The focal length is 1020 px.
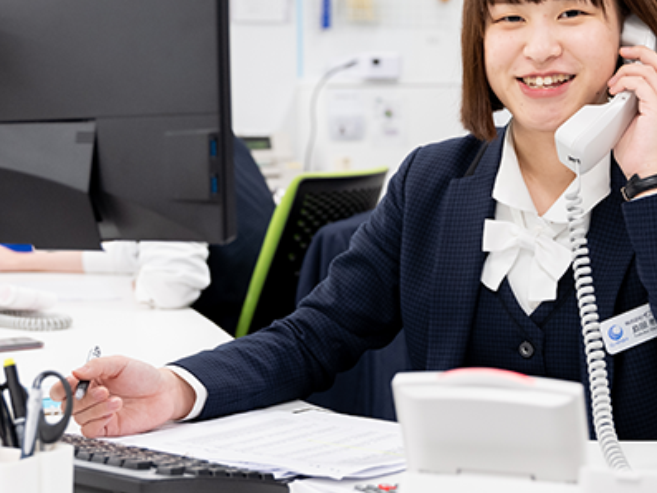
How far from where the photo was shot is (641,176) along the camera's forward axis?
1058 mm

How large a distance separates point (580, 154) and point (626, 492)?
0.52 m

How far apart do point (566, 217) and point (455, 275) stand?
0.51 ft

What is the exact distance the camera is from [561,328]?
1.17m

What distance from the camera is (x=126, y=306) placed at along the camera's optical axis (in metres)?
1.94

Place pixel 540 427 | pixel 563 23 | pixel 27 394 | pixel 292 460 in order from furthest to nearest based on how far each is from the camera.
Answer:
pixel 563 23 > pixel 292 460 > pixel 27 394 > pixel 540 427

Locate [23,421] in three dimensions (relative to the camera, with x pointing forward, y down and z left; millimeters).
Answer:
(729, 120, 210)

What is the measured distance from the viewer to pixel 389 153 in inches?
165

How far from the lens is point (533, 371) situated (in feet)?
3.89

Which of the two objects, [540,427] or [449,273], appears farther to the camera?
[449,273]

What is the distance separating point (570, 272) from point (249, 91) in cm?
328

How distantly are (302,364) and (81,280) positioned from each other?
1176 millimetres

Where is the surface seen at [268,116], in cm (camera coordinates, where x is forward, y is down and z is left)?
(433, -55, 25)

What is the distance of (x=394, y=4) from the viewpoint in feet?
14.3

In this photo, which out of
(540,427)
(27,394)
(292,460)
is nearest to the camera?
(540,427)

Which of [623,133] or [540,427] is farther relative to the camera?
[623,133]

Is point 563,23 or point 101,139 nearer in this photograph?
point 101,139

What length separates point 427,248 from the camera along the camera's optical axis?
4.16 feet

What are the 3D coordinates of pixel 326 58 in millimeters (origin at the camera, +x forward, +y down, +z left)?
(4341, -804, 7)

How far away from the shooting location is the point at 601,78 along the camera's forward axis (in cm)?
117

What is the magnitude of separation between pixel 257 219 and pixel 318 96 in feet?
6.85

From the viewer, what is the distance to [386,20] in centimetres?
437

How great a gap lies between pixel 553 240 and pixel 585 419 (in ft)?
2.01
